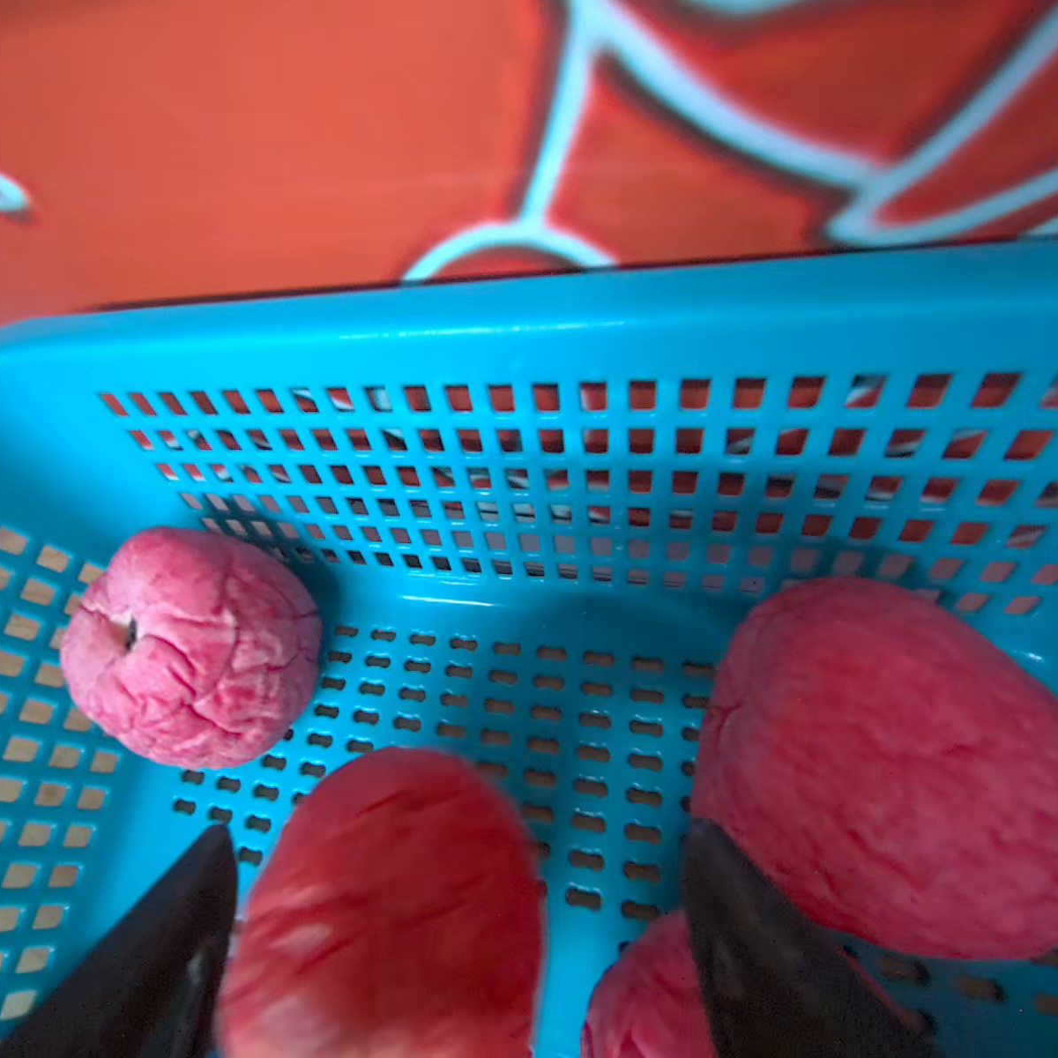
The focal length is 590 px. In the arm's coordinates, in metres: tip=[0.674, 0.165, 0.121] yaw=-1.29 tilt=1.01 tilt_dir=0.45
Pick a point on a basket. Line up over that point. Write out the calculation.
Basket: at (542, 472)
Going straight down, the gripper lands at: (480, 856)
Gap right in the image ≈ 0.013 m
Gap up in the image ≈ 0.083 m
Image right, in the arm's axes = (cos(yaw), sin(yaw)) = (cos(-1.29), sin(-1.29)) = (0.277, -0.961)
Image up, in the arm's axes = (-sin(yaw), cos(yaw)) = (0.961, 0.277)
Move = gap right × image right + gap up × image up = 0.013 × (0.277, -0.961) + 0.083 × (0.961, 0.277) = (0.083, 0.010) m
Target = tip + move = (0.674, 0.165) + (0.083, 0.010) = (0.757, 0.175) m
Distance to move = √(0.083² + 0.010²) = 0.084 m
Lined up to begin with (within 0.02 m)? 0.084 ≥ 0.02, so no
